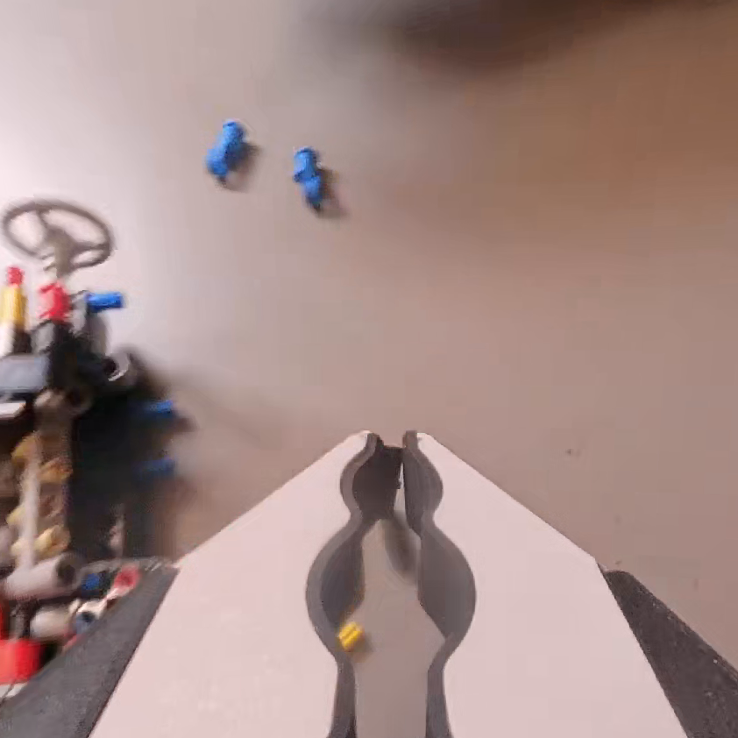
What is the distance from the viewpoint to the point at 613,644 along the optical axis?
3.10 inches

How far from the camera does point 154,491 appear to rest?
7.40 inches

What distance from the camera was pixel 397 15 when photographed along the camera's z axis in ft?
0.807

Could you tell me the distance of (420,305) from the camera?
20.5 cm
